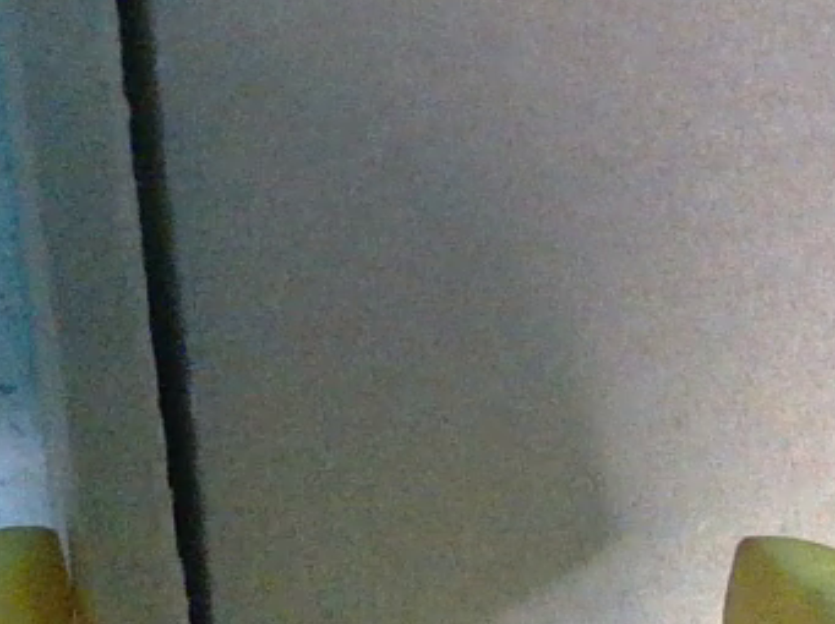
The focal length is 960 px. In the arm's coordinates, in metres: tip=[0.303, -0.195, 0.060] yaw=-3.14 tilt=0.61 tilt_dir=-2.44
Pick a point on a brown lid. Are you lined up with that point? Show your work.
Brown lid: pixel (628, 140)
Going straight down, the gripper lands at: (236, 446)
Offset right in the picture: about 0.067 m
Offset up in the picture: about 0.043 m
Picture right, in the arm's axes = (cos(yaw), sin(yaw)) = (cos(-3.14), sin(-3.14)) = (-1.000, -0.002)
Picture up, in the arm's axes = (-sin(yaw), cos(yaw)) = (0.002, -1.000)
Move = offset right * picture right + offset up * picture up = 0.067 * (-1.000, -0.002) + 0.043 * (0.002, -1.000) = (-0.067, -0.043) m
Target = tip + move = (0.303, -0.195) + (-0.067, -0.043) = (0.236, -0.238) m
Length of the move = sqrt((-0.067)^2 + (-0.043)^2) = 0.080 m
Lined up (within 0.02 m)? 0.080 >= 0.02, so no
